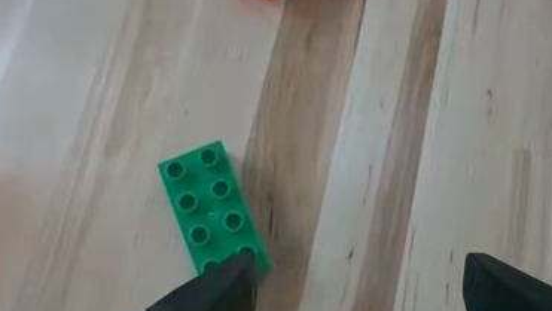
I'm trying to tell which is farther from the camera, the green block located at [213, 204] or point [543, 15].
point [543, 15]
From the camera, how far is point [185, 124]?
25.5 cm
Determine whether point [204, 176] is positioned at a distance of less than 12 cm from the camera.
no
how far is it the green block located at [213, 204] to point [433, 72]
13.5 cm
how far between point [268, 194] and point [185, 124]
5.7 cm
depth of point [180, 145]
25.2 cm
